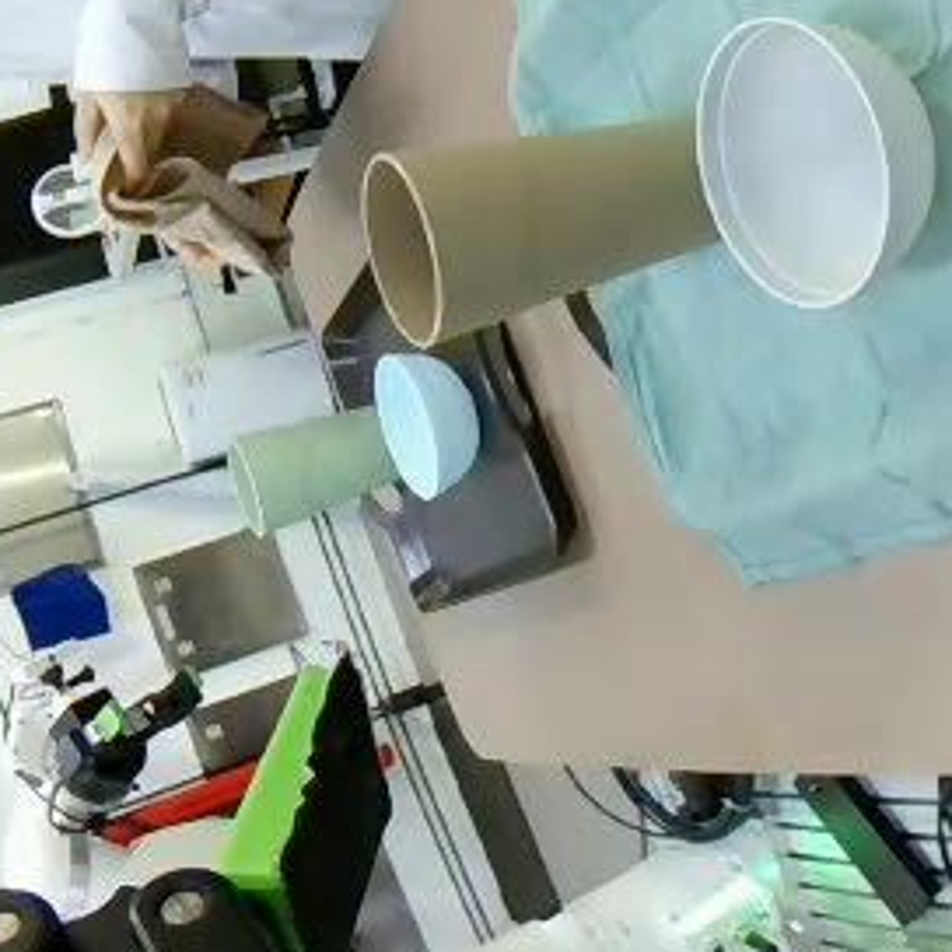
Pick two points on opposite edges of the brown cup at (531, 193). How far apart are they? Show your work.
Actual size ≈ 7.2 cm
Opposite edges: (519, 138), (554, 295)
Apparent size = sqrt((554 - 519)^2 + (295 - 138)^2) = 161 px
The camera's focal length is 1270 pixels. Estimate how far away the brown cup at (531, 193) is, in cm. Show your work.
Depth = focal length * actual size / apparent size = 1270 * 7.2 / 161 = 56.8 cm
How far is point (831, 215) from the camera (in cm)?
51.7
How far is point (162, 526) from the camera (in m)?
4.180
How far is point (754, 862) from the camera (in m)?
1.042
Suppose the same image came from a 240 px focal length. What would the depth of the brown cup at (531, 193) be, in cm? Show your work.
Depth = focal length * actual size / apparent size = 240 * 7.2 / 161 = 10.7 cm
